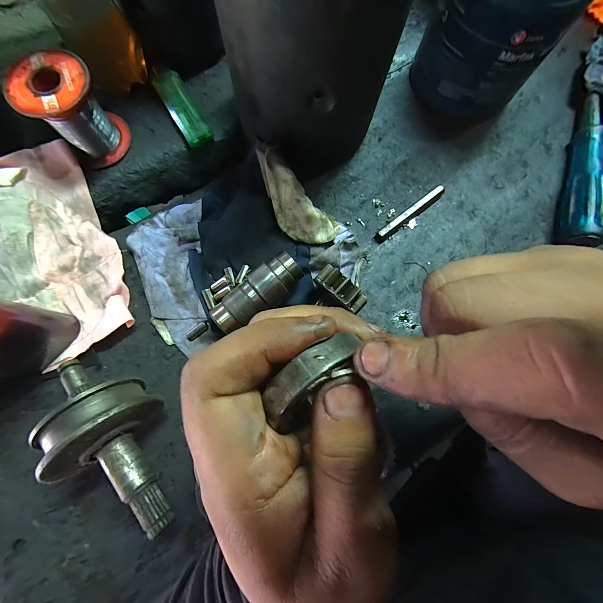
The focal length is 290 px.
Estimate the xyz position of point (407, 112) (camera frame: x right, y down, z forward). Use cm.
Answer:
(9.4, -16.9, 25.6)

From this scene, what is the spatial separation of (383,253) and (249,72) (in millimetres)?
153

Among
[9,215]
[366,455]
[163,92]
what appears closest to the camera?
[366,455]

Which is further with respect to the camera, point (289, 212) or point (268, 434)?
point (289, 212)

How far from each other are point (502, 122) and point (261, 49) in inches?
9.07

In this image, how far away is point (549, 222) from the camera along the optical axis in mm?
240

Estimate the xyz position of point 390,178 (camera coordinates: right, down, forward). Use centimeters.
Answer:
(7.7, -10.7, 24.9)

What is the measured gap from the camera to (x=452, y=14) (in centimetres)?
19.9

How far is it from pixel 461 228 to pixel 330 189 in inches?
4.54

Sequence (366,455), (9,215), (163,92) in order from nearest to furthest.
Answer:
(366,455)
(9,215)
(163,92)

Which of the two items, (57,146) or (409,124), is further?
(409,124)

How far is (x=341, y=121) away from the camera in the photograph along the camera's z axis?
0.658 feet

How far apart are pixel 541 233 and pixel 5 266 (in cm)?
41.3

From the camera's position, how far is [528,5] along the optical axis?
0.566 feet

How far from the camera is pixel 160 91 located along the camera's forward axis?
0.789ft

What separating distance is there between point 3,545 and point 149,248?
8.17 inches

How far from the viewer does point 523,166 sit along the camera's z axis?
0.822 feet

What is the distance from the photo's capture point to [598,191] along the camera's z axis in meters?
0.220

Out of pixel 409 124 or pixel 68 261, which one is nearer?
pixel 68 261

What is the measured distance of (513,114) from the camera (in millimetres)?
259

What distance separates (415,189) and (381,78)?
0.088 m

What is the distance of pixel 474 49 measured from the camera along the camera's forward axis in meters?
0.202

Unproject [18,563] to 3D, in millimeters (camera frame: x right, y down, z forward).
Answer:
(-174, 161, 176)
